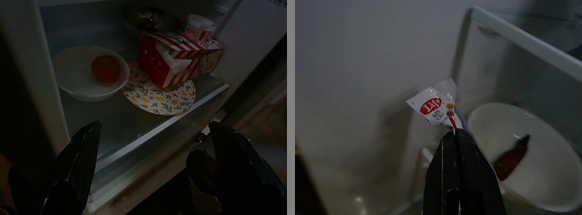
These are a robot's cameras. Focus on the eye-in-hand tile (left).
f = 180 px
Prompt: what depth is the red-and-white striped carton at <172, 55> at
Roughly is fine.
Response: Roughly 298 mm from the viewpoint.

Prompt: Is the point at <152, 28> more in the foreground than the point at <141, 92>?
Response: No.

Prompt: How much is the distance from the point at <125, 68> to the point at <141, 92>? Roughly is fine.
Response: Looks like 56 mm.

Prompt: If you stretched a string from the point at <231, 73> straight to the red-and-white striped carton at <172, 55>, how long would it be? Roughly is fine.
Response: It comes to 189 mm.

Prompt: how far apart the point at <75, 56> and the point at <104, 49>
Roughly is fine.
Response: It comes to 50 mm.

Prompt: camera to the point at <231, 73> distance pls
Roughly is fine.
Response: Close to 412 mm.

Prompt: For the log: distance between the point at <171, 67> and the point at <152, 28>? Roughly is fine.
Response: It comes to 174 mm.

Prompt: What's the depth of the point at <171, 67> in this frame? Roughly is fine.
Response: Around 305 mm.

